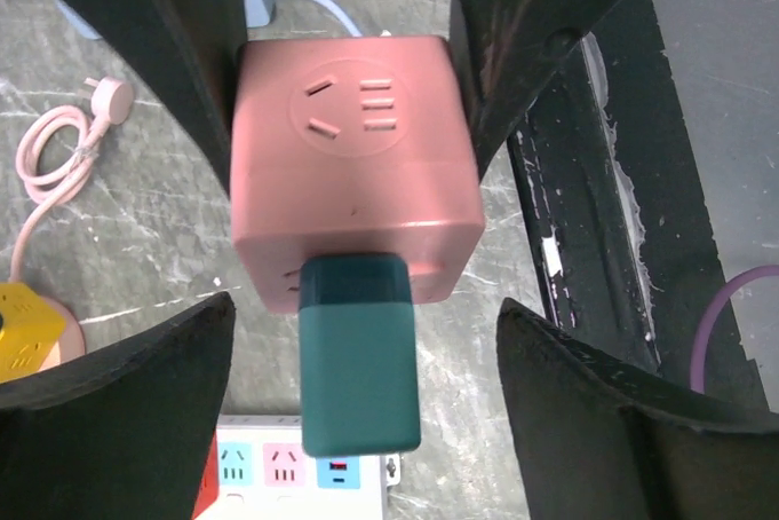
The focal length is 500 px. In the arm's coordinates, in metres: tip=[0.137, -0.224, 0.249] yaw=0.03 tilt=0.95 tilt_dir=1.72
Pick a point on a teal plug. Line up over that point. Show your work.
Teal plug: pixel (357, 339)
Where the gripper would land: (365, 306)
Offset right in the image ≈ 0.007 m
Offset up in the image ≈ -0.005 m
Image right, in the arm's axes = (cos(yaw), sin(yaw)) = (cos(0.03), sin(0.03)) = (1.000, 0.030)
Image up, in the arm's axes = (-sin(yaw), cos(yaw)) = (-0.030, 1.000)
Move = offset right × image right + offset up × image up = 0.007 × (1.000, 0.030) + (-0.005) × (-0.030, 1.000) = (0.007, -0.005) m
Target = tip + move = (0.137, -0.224) + (0.007, -0.005) = (0.144, -0.229) m
Length of the move = √(0.007² + (-0.005)²) = 0.009 m
Already lined up (within 0.02 m)? 0.009 < 0.02, so yes
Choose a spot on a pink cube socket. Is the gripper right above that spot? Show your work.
Pink cube socket: pixel (355, 167)
Where the gripper would land: (365, 306)
Offset right in the image ≈ 0.004 m
Offset up in the image ≈ 0.035 m
Image right, in the arm's axes = (cos(yaw), sin(yaw)) = (cos(0.03), sin(0.03)) = (1.000, 0.030)
Image up, in the arm's axes = (-sin(yaw), cos(yaw)) = (-0.030, 1.000)
Move = offset right × image right + offset up × image up = 0.004 × (1.000, 0.030) + 0.035 × (-0.030, 1.000) = (0.003, 0.035) m
Target = tip + move = (0.137, -0.224) + (0.003, 0.035) = (0.140, -0.189) m
Length of the move = √(0.003² + 0.035²) = 0.035 m
Lined up (within 0.02 m)? 0.035 ≥ 0.02, so no
